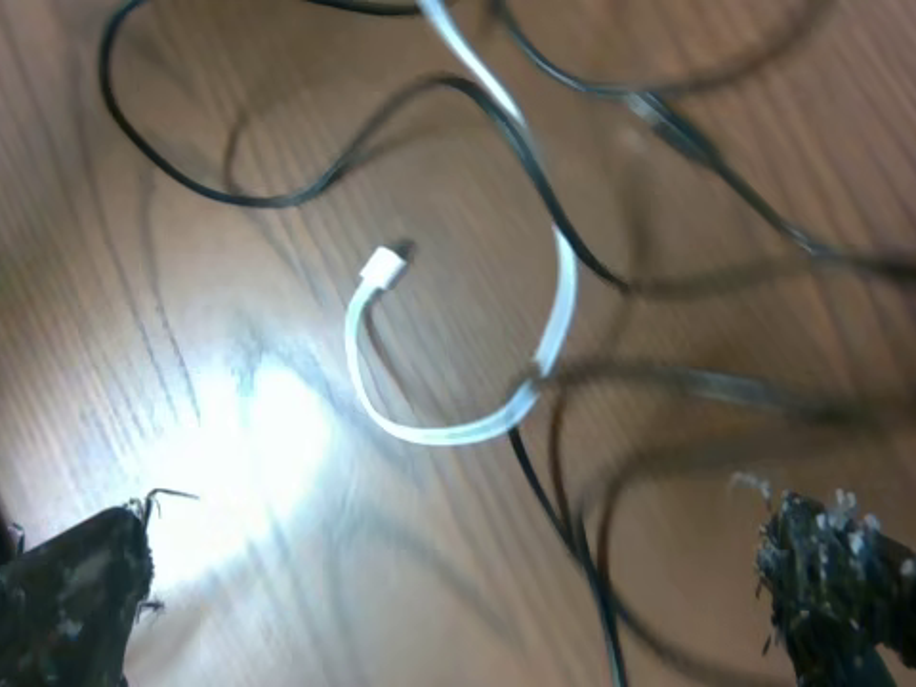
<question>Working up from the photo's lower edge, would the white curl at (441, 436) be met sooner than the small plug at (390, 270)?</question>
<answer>yes</answer>
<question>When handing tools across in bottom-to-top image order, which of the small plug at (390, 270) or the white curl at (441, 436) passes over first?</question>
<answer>the white curl</answer>
